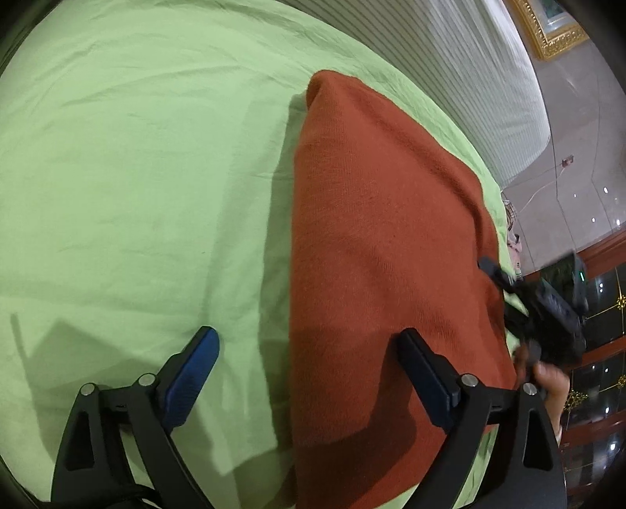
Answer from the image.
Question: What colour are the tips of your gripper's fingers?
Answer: dark blue

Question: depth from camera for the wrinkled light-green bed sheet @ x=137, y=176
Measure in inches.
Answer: 3.5 in

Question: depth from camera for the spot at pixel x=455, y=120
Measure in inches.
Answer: 13.0 in

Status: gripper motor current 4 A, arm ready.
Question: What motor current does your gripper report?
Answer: My gripper motor current is 4 A.

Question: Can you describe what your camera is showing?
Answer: A folded rust-orange cloth lies on a light-green sheet between two black gripper fingers, with a hand and another black device on the right and a striped pillow and tiled floor beyond.

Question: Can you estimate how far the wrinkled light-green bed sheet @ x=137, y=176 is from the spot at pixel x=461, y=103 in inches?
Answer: 18.5 in

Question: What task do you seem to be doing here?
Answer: folding or straightening a cloth

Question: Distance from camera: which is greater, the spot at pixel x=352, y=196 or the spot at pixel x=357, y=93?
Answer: The spot at pixel x=357, y=93

